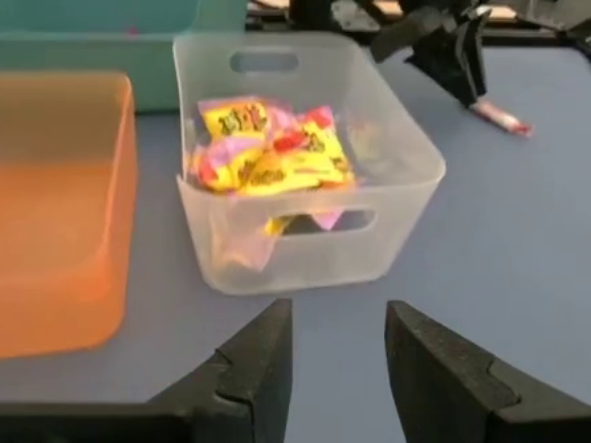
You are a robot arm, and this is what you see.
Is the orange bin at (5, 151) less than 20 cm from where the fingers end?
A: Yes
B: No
B
